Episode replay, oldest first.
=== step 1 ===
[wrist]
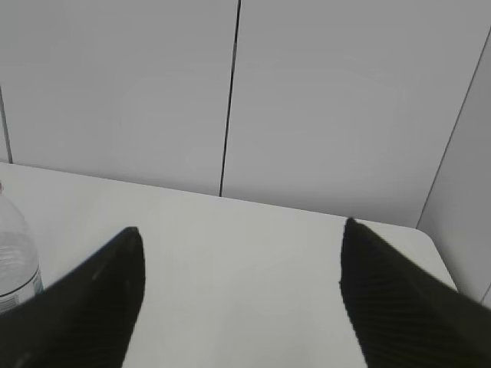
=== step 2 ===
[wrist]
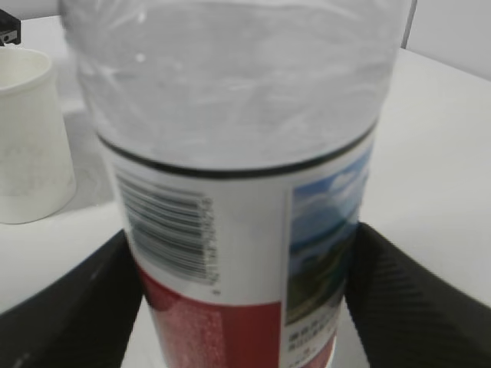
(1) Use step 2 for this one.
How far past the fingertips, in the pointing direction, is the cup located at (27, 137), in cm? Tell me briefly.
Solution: 10.2 cm along the approach axis.
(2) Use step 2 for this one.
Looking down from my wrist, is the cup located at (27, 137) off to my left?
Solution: Yes.
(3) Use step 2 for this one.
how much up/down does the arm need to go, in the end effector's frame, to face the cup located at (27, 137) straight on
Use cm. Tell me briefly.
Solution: About 0.3 cm up.
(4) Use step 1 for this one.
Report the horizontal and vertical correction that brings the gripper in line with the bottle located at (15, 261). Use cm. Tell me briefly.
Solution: It needs 19.0 cm left and 13.0 cm down.
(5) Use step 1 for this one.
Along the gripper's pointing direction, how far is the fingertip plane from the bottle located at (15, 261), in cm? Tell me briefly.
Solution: 16.6 cm along the approach axis.
